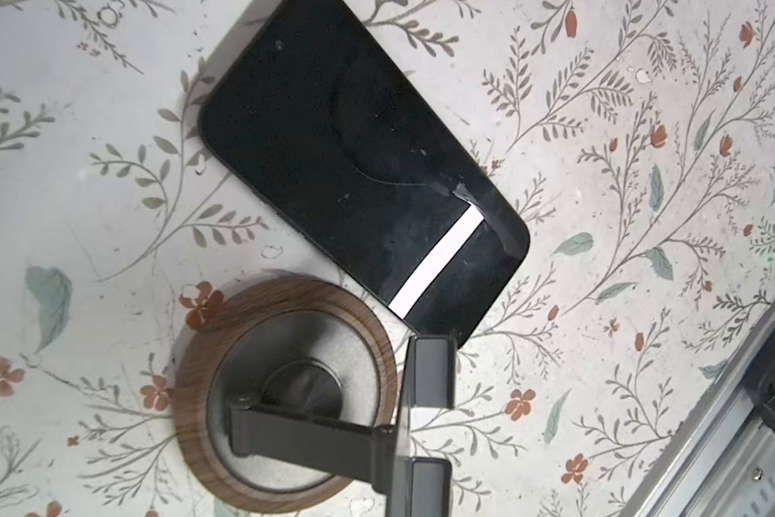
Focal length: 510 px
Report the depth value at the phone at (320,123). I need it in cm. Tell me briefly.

Depth: 19.3 cm.

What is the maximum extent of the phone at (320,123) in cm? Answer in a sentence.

My estimate is 14.4 cm.

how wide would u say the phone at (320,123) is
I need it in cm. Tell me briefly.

7.1 cm, roughly.

